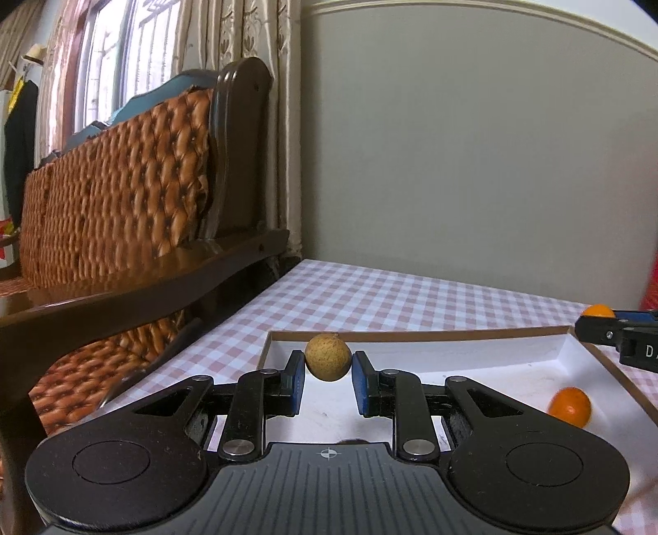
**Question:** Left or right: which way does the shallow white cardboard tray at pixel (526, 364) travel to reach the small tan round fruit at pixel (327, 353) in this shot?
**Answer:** left

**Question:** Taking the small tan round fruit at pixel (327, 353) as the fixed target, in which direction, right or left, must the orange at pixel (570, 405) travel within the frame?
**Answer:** left

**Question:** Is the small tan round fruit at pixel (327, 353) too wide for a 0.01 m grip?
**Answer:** yep

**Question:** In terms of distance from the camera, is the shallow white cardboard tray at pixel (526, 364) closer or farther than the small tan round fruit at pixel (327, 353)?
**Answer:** farther

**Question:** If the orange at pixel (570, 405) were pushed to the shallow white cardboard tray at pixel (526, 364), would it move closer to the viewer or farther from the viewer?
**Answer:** farther

